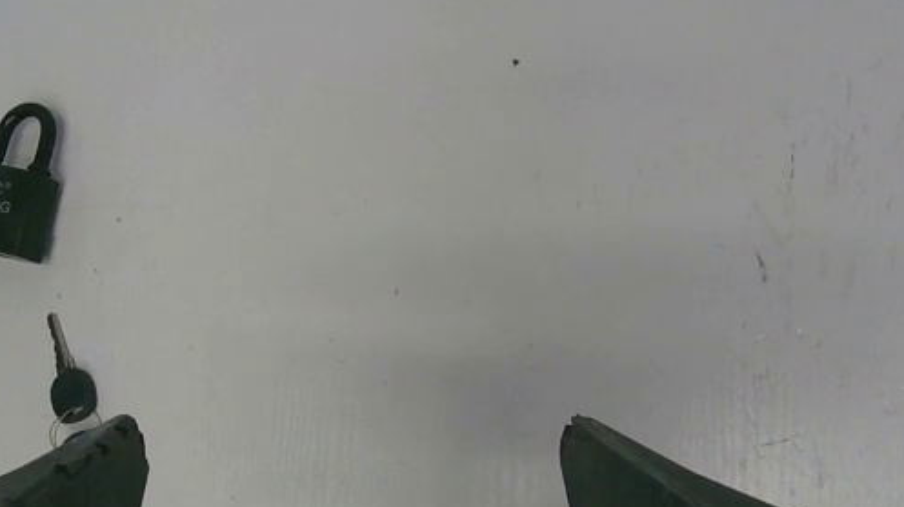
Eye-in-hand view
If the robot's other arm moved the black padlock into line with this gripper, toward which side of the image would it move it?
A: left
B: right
B
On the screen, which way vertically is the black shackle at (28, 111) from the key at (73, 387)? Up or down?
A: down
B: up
B
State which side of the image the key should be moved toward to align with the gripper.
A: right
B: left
A
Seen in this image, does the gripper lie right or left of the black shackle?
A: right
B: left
A
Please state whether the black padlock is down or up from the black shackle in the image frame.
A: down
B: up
A
